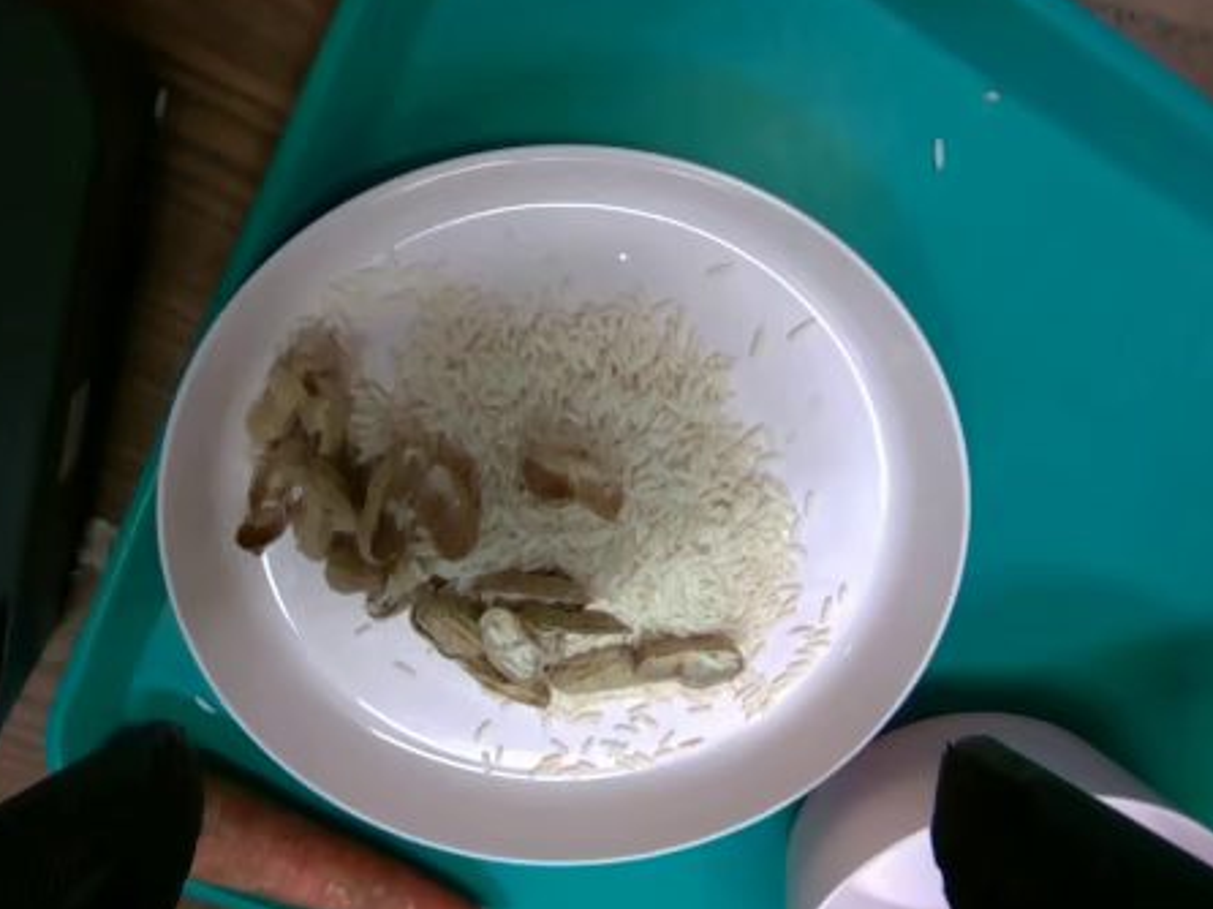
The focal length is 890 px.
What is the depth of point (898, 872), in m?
0.271
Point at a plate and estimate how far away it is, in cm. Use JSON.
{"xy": [577, 224], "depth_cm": 19.0}
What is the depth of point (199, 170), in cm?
19.5
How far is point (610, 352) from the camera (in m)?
0.198
